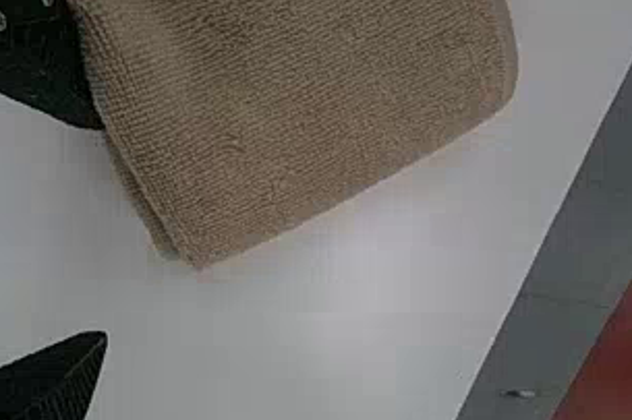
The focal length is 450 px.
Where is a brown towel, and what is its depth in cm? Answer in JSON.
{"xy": [278, 87], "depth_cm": 18.1}
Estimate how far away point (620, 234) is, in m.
1.568
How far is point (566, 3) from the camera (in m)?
0.247
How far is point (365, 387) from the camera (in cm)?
30.8
